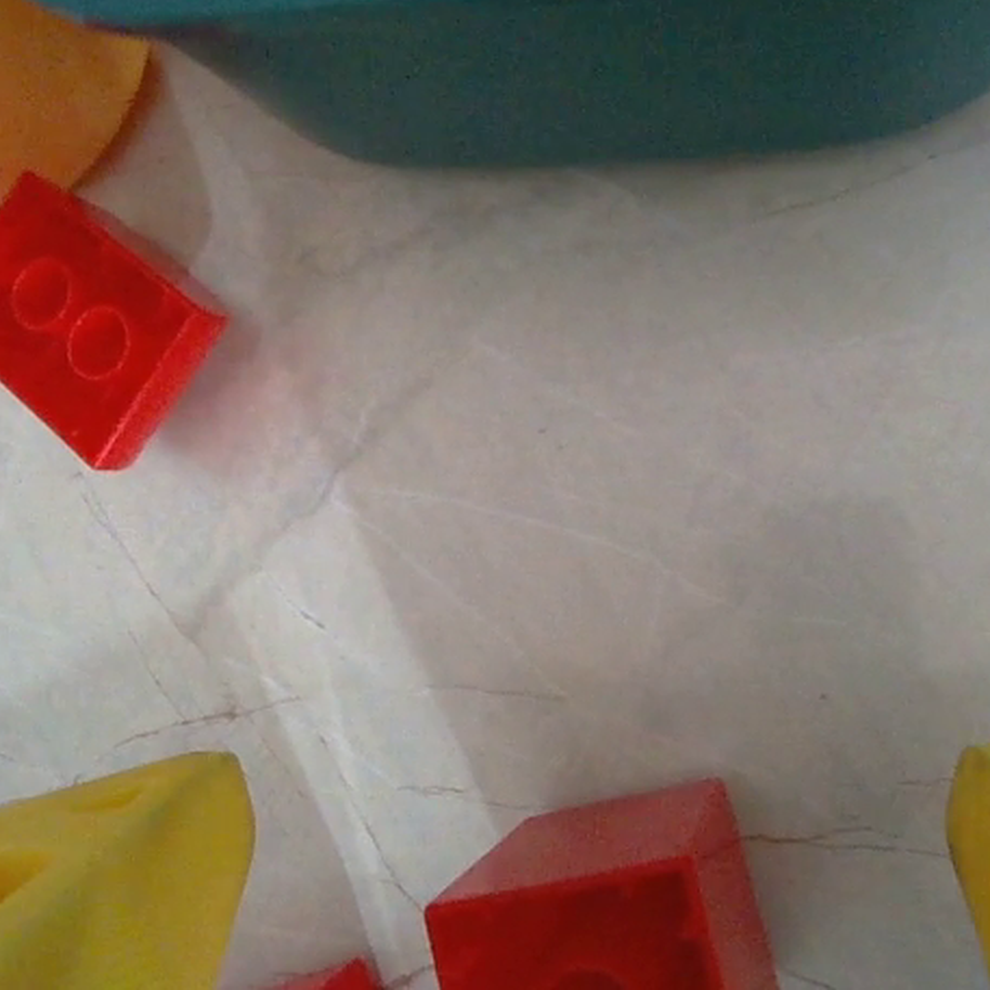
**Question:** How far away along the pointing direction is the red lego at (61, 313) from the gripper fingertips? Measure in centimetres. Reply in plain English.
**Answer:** Estimated 7.3 cm.

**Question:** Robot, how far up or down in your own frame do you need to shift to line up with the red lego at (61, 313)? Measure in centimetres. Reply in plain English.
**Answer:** Go 3.3 cm up.

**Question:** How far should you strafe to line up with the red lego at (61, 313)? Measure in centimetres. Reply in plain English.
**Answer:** Roughly 9.1 cm left for the red lego at (61, 313).

